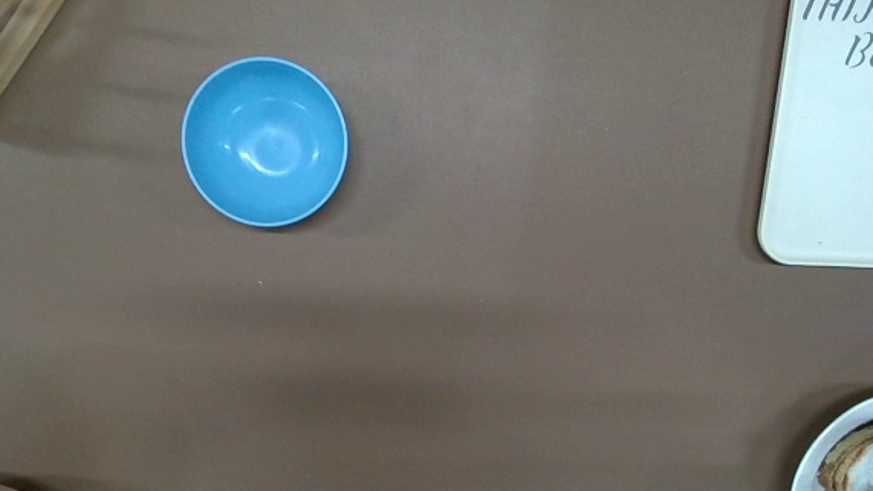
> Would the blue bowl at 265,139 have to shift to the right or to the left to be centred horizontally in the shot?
right
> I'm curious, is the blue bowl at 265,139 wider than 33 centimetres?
No
